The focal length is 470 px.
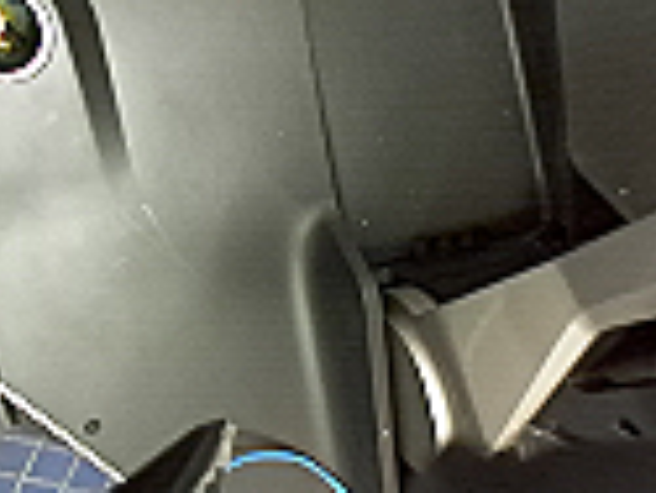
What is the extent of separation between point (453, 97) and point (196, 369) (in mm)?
281

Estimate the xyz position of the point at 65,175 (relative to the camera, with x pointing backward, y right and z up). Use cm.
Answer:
(-25.7, -14.9, 4.0)

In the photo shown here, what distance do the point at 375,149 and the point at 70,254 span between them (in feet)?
0.72

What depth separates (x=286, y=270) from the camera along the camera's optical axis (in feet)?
1.00

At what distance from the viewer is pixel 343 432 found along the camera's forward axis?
1.049ft

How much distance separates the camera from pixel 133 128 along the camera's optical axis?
0.883ft

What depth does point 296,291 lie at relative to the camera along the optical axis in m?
0.31

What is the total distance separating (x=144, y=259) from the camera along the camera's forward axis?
27.7 cm

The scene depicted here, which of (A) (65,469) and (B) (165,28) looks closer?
(B) (165,28)

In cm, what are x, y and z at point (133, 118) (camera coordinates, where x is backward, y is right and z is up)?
(-26.9, -11.3, 7.5)

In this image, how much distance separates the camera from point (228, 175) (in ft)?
0.95

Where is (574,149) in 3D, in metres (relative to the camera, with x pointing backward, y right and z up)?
(-0.384, 0.192, 0.076)

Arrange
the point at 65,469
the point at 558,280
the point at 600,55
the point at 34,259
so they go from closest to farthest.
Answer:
1. the point at 558,280
2. the point at 34,259
3. the point at 600,55
4. the point at 65,469

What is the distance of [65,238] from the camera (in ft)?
0.86

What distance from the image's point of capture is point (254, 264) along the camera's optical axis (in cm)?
29.8

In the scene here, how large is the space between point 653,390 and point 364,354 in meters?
0.15

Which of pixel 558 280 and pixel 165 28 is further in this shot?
pixel 165 28

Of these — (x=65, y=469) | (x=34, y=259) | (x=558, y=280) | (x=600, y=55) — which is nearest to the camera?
(x=558, y=280)

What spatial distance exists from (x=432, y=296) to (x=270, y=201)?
0.12m

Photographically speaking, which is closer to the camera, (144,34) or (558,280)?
(558,280)

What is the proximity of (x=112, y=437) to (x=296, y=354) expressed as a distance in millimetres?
125

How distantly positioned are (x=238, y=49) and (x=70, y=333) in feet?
0.65

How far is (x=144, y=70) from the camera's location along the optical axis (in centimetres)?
26.9
